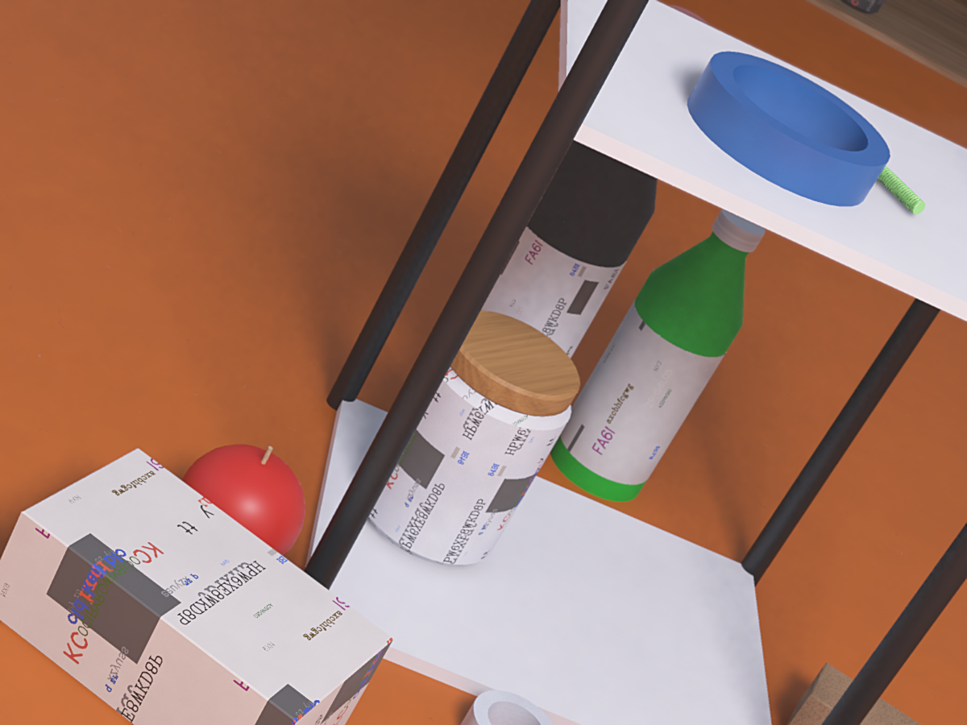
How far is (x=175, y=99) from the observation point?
1531 mm

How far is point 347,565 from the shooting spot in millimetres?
1135

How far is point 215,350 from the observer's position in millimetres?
1271

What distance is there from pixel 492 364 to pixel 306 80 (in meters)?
0.608

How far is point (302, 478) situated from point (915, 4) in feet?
5.776

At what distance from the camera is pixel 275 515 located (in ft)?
3.498

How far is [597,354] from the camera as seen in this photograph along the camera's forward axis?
1.502 m

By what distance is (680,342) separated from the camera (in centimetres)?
127.8

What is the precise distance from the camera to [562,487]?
1307mm

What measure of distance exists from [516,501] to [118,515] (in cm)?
25.9

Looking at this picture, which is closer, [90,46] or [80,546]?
[80,546]

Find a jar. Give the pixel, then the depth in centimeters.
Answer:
(479, 443), 112.6 centimeters

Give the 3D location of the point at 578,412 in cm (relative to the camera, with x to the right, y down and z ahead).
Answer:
(6.1, 3.2, 133.0)

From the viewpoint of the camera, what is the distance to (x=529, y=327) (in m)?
1.178

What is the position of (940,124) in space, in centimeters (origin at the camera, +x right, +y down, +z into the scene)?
(51.9, -27.1, 236.8)

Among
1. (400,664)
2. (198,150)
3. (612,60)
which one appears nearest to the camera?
(612,60)

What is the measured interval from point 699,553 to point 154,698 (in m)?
0.460

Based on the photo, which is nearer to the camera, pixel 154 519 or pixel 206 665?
pixel 206 665
